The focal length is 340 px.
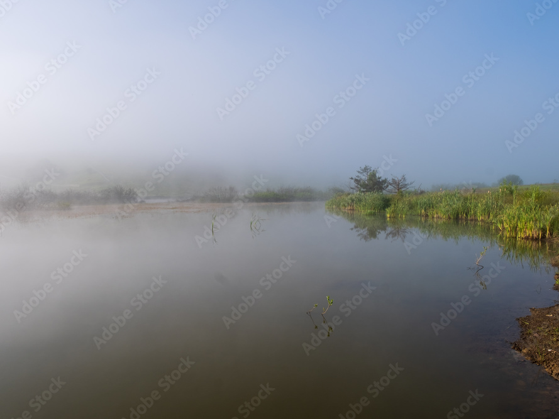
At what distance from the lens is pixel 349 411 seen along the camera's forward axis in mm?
2579

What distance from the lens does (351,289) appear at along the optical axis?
543 cm

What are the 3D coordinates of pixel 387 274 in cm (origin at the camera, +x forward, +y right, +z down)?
(633, 202, 122)

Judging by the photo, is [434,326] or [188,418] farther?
[434,326]

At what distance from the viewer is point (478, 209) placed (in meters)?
14.6

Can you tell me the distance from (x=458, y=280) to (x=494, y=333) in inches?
89.9

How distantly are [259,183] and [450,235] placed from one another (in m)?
33.5

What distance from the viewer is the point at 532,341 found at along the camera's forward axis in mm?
3476

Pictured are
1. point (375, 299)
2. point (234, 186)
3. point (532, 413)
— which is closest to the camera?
point (532, 413)

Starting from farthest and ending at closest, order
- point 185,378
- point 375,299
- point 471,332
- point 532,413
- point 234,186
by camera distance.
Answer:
1. point 234,186
2. point 375,299
3. point 471,332
4. point 185,378
5. point 532,413

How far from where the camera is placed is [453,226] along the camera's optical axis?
13468 mm

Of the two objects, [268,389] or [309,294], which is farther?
[309,294]

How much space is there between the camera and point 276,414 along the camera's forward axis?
8.35 ft

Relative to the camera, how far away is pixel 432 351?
3.41m

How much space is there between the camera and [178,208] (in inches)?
878

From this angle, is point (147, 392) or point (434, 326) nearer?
point (147, 392)

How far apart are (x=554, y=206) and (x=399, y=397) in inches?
446

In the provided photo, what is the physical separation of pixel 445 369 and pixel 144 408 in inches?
101

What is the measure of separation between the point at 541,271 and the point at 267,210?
17.6 metres

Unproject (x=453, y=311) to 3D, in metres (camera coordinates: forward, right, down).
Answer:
(4.47, 2.29, 1.35)

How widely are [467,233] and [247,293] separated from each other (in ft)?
29.9

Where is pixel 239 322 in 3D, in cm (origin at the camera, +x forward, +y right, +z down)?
(425, -49, 140)

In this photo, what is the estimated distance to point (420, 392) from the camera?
277 cm
